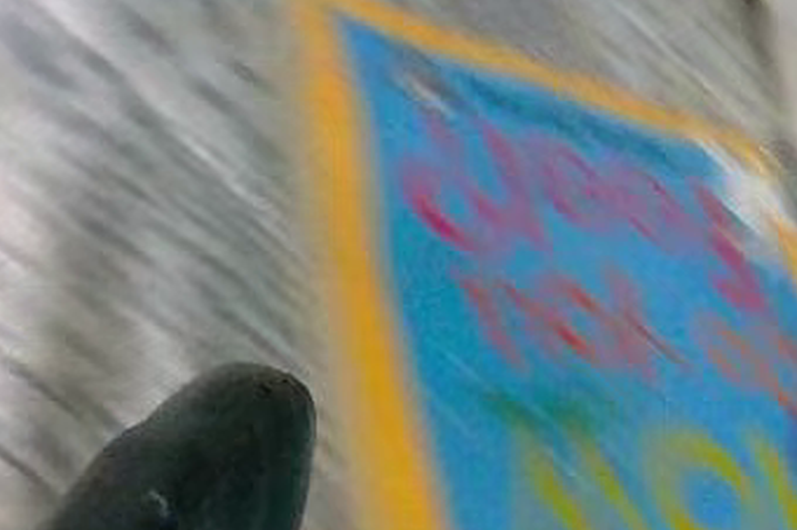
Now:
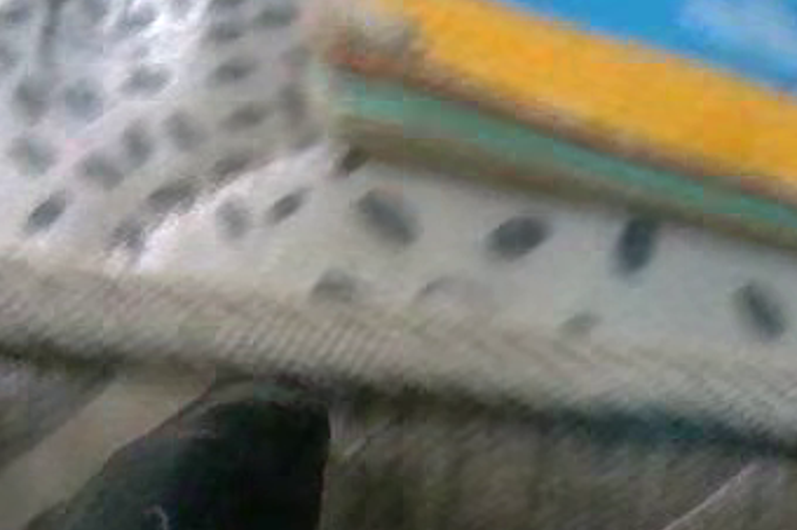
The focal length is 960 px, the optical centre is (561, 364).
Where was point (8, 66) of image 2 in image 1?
out of view
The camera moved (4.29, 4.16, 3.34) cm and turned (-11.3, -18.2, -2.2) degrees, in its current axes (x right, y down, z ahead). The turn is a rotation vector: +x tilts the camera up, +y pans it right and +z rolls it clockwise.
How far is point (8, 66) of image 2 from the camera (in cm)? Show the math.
Same point in image 1: out of view, so can't triangulate
Estimated depth ≈ 11.0 cm
